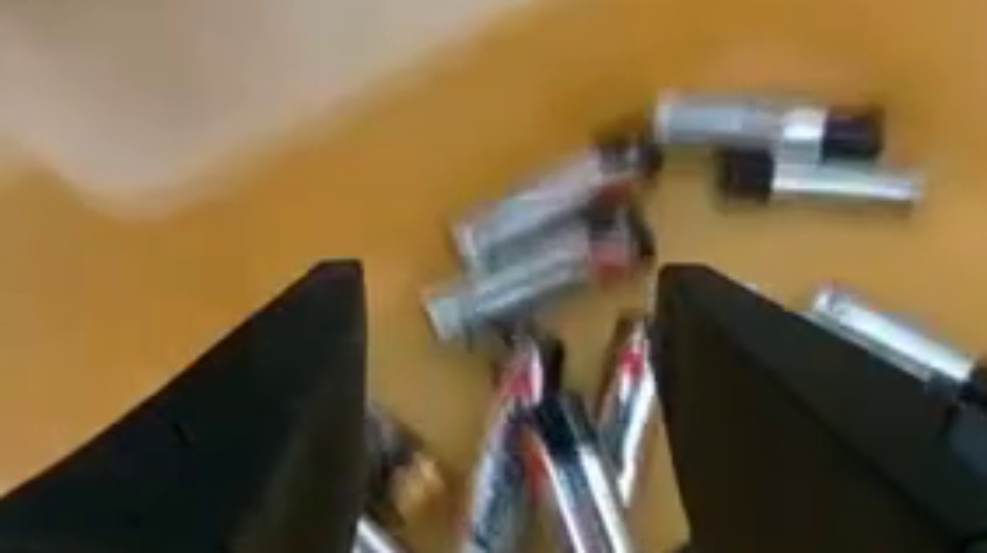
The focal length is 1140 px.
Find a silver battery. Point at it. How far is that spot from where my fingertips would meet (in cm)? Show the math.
Where the fingertips would meet: at (534, 311), depth ≈ 11.0 cm
Silver battery: at (624, 386), depth ≈ 22.0 cm
Ahead = object depth - fingertip depth = 22.0 - 11.0 = 11.0 cm
Right of the fingertips ≈ 2.8 cm
Down from the fingertips ≈ 3.4 cm
Distance = √(ahead² + right² + down²) = √(11.0² + 2.8² + 3.4²) = 11.8 cm
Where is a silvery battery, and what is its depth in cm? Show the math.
Pixel: (603, 176)
Opposite edges: (456, 249), (656, 149)
Size in pixels = √((656 - 456)² + (249 - 149)²) = 224 px
True size ≈ 4.9 cm
Depth = focal length · true size / size in pixels = 1140 · 4.9 / 224 = 24.9 cm
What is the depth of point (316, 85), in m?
0.273
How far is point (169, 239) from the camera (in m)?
0.253
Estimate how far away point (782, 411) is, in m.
0.078
